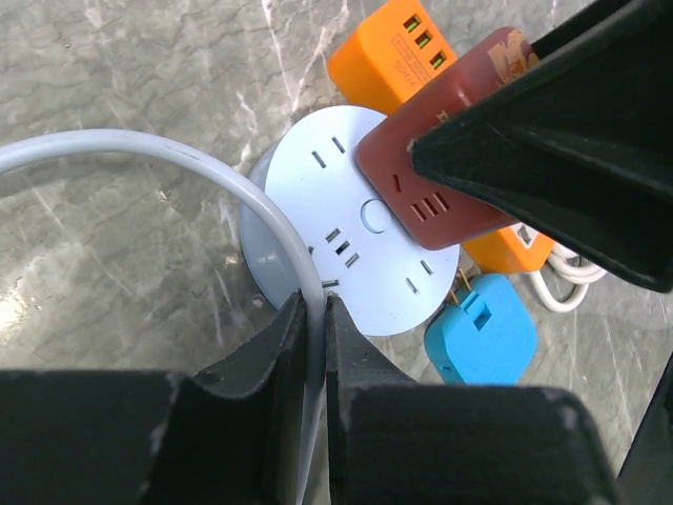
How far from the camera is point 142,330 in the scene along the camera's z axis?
5.92 inches

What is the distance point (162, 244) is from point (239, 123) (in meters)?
0.06

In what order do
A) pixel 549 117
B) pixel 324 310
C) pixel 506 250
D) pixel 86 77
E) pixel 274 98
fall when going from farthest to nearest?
pixel 506 250 → pixel 274 98 → pixel 86 77 → pixel 324 310 → pixel 549 117

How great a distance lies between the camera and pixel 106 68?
157 mm

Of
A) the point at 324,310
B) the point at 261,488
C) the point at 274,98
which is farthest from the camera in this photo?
the point at 274,98

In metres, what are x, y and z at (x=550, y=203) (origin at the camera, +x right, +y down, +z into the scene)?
(0.060, -0.014, 0.115)

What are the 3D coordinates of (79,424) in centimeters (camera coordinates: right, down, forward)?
(-2.0, 1.3, 3.2)

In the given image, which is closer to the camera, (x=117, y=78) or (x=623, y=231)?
(x=623, y=231)

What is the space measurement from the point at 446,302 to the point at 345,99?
121 mm

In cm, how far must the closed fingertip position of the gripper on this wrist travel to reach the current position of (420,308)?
5.1

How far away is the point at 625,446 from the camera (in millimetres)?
301

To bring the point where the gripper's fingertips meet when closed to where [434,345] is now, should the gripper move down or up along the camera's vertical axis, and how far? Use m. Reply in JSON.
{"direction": "down", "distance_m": 0.029}

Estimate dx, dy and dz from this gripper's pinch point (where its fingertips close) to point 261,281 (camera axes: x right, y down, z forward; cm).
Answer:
(-2.4, -0.7, 2.0)

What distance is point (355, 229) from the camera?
167mm

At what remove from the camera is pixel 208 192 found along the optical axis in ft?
0.56

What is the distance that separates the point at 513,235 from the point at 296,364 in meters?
0.17

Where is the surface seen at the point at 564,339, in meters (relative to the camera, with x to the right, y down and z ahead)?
(0.158, 0.058, 0.281)

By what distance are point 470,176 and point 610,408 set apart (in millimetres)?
272

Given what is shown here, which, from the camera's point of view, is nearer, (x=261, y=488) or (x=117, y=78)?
(x=261, y=488)

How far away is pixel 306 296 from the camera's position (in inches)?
5.32

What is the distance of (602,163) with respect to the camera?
0.10 m

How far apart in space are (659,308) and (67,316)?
1.440 feet

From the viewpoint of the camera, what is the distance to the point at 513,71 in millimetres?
137

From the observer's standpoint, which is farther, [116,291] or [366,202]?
[366,202]

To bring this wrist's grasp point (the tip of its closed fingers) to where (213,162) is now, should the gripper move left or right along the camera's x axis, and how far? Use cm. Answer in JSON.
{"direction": "left", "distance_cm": 3.2}

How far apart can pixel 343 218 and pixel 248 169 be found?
0.05m

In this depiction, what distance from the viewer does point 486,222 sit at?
0.14 meters
